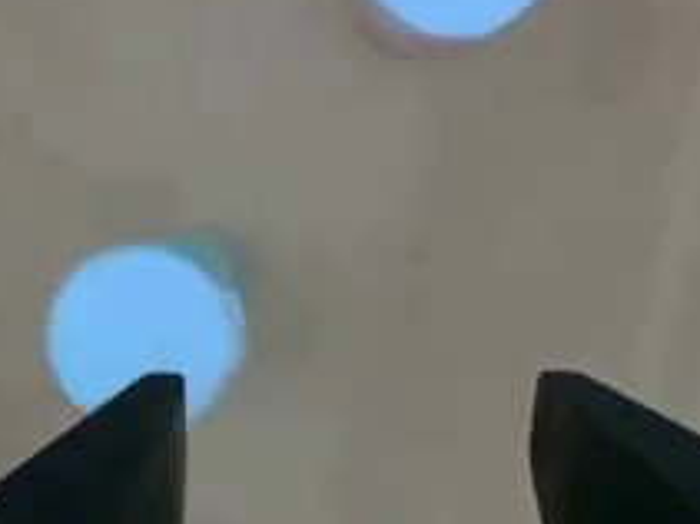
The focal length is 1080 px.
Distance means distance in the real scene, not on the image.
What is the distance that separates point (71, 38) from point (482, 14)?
9.3 cm

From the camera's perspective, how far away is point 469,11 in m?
0.145

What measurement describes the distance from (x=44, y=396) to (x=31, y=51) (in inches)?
2.70

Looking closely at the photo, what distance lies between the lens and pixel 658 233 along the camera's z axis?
0.213 meters

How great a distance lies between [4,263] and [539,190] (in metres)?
0.105

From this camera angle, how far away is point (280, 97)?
8.12 inches

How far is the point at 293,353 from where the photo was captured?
213mm

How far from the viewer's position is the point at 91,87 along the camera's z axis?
20.5cm

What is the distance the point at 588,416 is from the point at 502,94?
4.86 inches

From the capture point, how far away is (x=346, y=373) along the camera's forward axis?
0.214 metres

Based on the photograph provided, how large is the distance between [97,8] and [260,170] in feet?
0.145

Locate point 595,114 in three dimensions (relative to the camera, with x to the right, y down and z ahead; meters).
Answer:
(0.046, -0.028, 0.209)

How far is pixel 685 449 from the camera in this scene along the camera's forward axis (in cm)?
8.8

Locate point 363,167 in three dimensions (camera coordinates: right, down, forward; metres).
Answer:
(0.002, -0.018, 0.209)

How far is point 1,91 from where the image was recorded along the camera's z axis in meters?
0.204

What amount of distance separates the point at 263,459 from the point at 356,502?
0.81 inches

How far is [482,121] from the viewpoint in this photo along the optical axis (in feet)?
0.684

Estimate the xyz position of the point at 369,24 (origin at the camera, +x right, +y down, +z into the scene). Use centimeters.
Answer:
(0.3, -4.5, 20.4)
